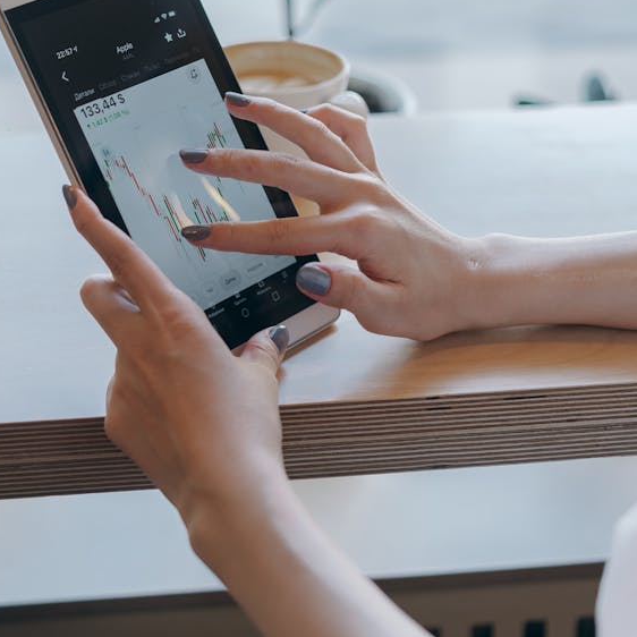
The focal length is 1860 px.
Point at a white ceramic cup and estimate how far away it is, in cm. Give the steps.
Position in the image: (292, 78)
Edge pixels: (227, 57), (367, 107)
Apparent size = sqrt((367 - 227)**2 + (107 - 57)**2) = 149 px
True size ~ 8.8 cm
Distance = focal length * true size / apparent size = 1860 * 8.8 / 149 = 109.9 cm
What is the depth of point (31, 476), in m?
0.914
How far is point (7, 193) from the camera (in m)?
1.128
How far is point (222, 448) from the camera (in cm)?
83.4
